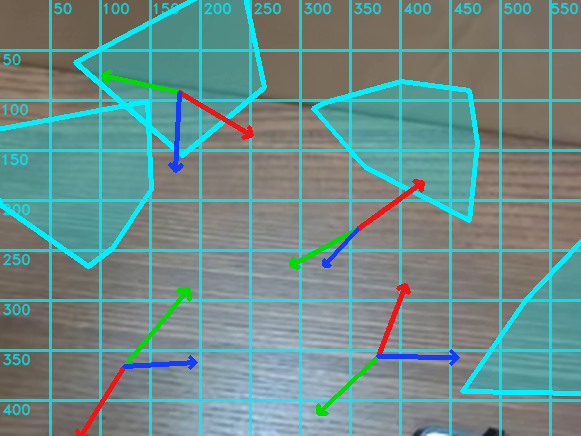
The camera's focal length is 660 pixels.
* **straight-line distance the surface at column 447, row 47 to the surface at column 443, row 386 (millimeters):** 200
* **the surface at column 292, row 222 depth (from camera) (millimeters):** 423
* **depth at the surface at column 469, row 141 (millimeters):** 476
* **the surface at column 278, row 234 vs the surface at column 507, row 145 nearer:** surface at column 278, row 234
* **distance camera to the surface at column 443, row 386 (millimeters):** 414
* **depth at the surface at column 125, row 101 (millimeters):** 421
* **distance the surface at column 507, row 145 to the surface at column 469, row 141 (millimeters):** 27
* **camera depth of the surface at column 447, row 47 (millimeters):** 395
